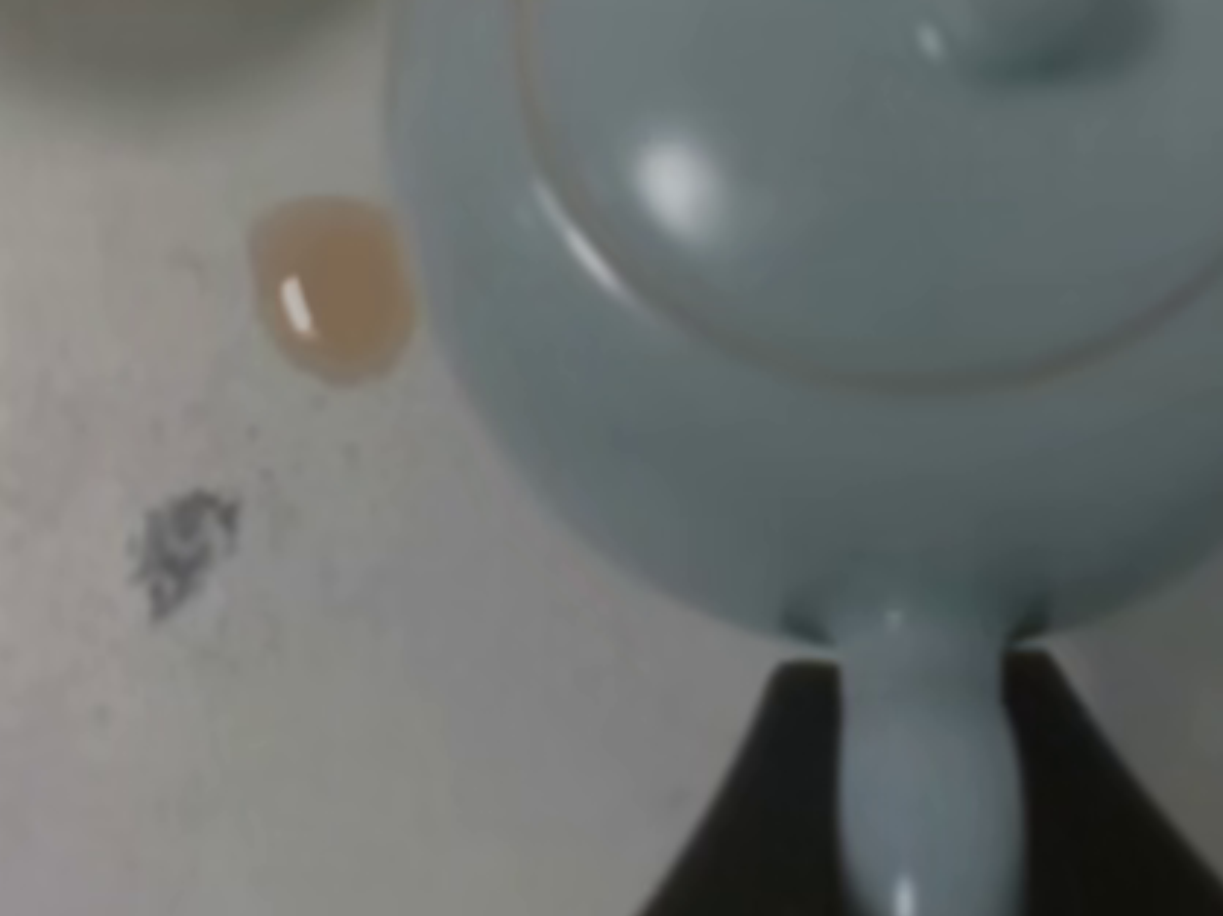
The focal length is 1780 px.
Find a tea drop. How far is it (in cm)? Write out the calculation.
Pixel: (326, 253)
Endpoints: (310, 200), (355, 382)
Apparent span = √((355 − 310)² + (382 − 200)²) = 187 px
True span ≈ 1.9 cm
Depth = focal length × true span ÷ apparent span = 1780 × 1.9 ÷ 187 = 18.1 cm
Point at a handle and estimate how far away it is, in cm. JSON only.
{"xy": [931, 809], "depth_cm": 9.3}
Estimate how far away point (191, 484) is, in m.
0.175
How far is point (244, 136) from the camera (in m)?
0.181
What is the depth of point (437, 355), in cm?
17.7
